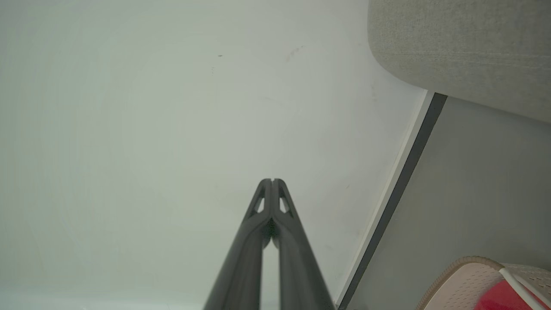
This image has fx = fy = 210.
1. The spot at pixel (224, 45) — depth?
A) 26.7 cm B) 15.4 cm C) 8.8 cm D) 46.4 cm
D)
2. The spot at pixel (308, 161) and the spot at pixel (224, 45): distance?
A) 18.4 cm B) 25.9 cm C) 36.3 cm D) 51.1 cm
C)
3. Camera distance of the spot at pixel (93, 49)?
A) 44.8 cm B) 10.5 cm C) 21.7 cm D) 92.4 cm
A)
